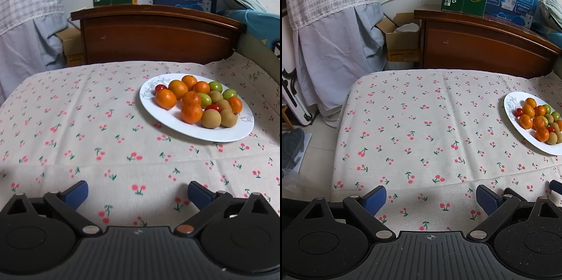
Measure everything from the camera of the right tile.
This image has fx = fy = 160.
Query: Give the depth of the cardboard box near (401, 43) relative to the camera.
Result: 53.0 cm.
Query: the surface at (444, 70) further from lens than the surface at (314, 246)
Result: Yes.
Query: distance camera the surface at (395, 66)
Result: 61.4 cm.
